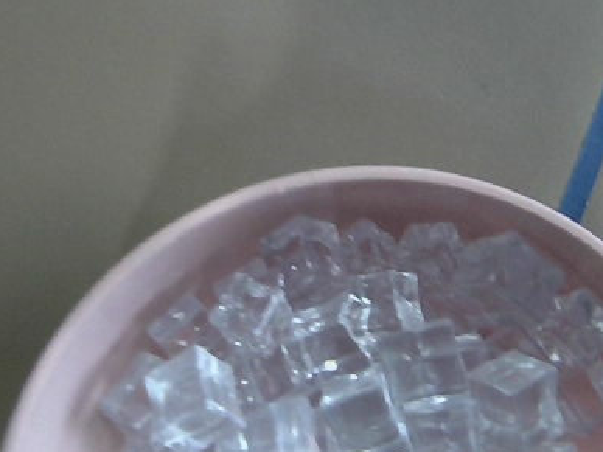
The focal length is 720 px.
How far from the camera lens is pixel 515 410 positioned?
0.774ft

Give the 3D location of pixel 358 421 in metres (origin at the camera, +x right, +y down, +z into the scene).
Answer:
(0.018, 0.062, 0.234)

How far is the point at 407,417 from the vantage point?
23.4 cm

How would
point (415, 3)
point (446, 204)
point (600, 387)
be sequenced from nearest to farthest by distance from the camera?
point (446, 204), point (600, 387), point (415, 3)

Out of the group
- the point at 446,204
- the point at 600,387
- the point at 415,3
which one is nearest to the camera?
the point at 446,204

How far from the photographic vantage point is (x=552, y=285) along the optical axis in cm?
22.2

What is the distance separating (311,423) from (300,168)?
10.2 centimetres

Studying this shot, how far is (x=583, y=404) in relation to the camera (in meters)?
0.24

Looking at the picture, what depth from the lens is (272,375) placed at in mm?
236

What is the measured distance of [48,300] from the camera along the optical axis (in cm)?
29.1

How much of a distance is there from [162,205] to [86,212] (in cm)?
3.1

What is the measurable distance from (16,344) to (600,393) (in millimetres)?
217

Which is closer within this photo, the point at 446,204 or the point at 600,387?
the point at 446,204

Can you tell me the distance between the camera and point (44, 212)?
0.29 metres

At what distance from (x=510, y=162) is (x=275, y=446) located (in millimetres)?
145

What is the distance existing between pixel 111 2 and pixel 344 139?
10.9cm

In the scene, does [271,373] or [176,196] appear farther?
[176,196]

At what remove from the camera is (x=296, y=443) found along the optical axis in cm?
23.4

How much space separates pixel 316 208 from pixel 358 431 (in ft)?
0.24

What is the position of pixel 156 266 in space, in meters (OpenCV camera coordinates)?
(-0.041, 0.011, 0.206)

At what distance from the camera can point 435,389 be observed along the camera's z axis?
233 mm

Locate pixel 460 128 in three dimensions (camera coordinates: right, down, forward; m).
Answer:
(0.064, -0.040, 0.289)

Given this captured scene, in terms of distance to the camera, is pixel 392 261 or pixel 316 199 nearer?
pixel 316 199
